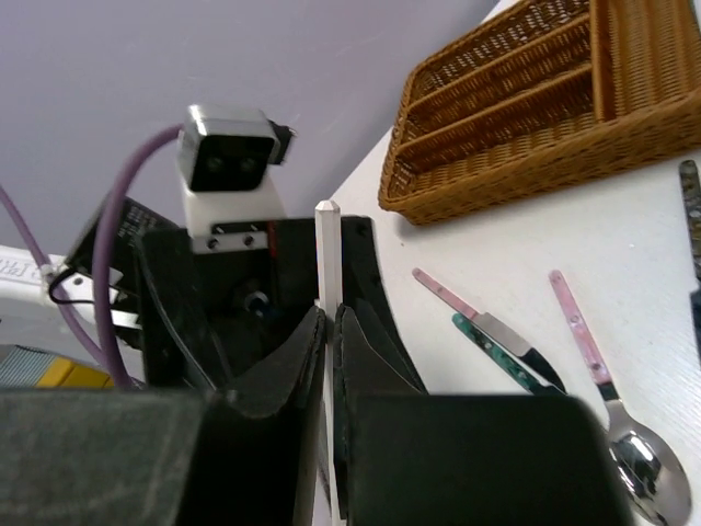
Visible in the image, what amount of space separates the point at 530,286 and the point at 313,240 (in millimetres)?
257

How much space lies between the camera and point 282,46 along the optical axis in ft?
2.220

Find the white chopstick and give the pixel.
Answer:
(330, 247)

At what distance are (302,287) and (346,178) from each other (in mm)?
602

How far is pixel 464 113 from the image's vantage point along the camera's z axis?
60.8 centimetres

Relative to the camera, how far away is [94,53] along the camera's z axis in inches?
23.55

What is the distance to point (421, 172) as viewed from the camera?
2.008ft

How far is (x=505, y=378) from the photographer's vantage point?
1.280 feet

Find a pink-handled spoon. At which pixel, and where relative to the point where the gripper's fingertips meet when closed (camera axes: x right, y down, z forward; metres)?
(597, 374), offset (0.199, 0.065, 0.183)

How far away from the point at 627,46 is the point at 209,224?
0.501 meters

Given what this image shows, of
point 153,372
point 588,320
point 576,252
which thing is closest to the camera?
point 153,372

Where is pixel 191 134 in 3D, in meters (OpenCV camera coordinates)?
(-0.078, -0.066, 0.209)

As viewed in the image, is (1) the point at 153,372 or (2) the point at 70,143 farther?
(2) the point at 70,143

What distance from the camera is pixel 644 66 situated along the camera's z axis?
440mm

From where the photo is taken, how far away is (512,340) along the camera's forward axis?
401mm

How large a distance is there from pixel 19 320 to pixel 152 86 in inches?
15.81

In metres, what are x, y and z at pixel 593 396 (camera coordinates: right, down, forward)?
(0.190, 0.099, 0.333)

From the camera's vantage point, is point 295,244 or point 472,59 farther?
point 472,59

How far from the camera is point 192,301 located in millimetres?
196
